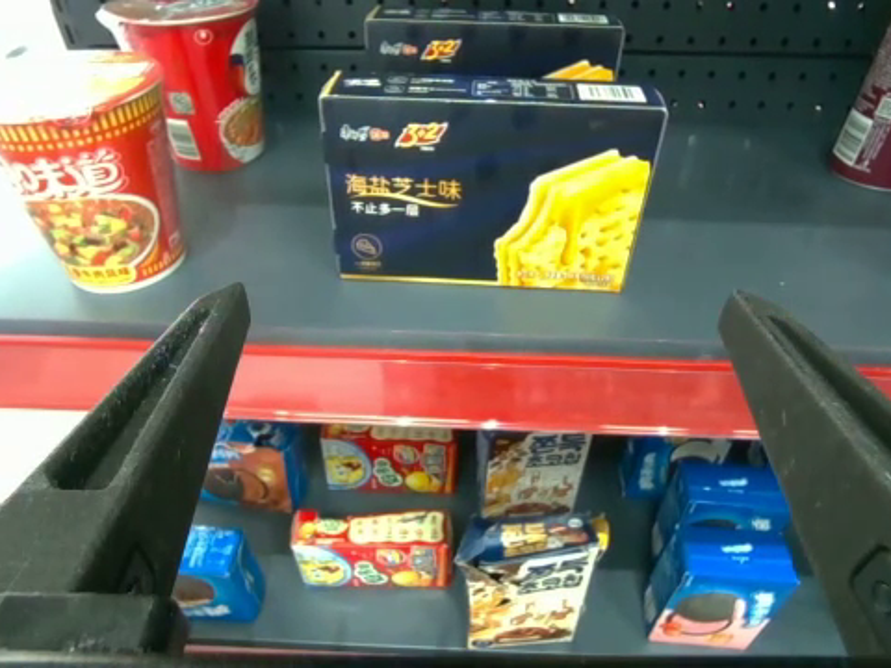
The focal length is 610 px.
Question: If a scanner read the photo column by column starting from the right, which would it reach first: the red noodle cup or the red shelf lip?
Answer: The red shelf lip

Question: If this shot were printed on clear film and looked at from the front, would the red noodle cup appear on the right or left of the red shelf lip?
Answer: Left

